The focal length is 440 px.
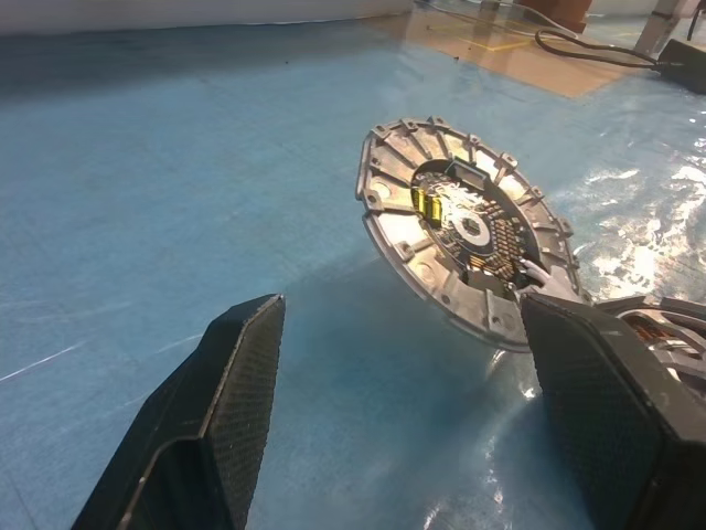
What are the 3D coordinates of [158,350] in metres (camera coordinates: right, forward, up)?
(-0.072, 0.160, -0.031)

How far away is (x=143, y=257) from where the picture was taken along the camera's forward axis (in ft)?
0.642

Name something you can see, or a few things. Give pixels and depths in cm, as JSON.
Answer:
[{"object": "lid", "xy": [462, 232], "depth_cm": 16.5}]

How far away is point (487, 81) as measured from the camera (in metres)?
0.521

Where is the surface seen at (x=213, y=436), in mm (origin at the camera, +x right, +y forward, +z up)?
(-20, 62, -24)

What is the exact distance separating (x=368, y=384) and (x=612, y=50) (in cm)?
88.9

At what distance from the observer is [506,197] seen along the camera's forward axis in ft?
0.619

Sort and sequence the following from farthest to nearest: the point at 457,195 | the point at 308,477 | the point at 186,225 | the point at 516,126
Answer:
the point at 516,126 → the point at 186,225 → the point at 457,195 → the point at 308,477

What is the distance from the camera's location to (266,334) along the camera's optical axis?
91mm

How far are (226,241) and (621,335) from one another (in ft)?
0.582

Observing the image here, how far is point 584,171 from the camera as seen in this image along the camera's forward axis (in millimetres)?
353

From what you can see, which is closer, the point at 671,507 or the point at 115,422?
the point at 671,507

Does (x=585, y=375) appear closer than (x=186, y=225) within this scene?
Yes

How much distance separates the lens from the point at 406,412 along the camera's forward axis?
0.519ft

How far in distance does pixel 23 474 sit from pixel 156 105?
0.266m

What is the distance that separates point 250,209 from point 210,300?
72 millimetres

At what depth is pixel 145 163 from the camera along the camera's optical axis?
25.3cm

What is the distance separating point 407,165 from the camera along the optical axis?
6.60 inches
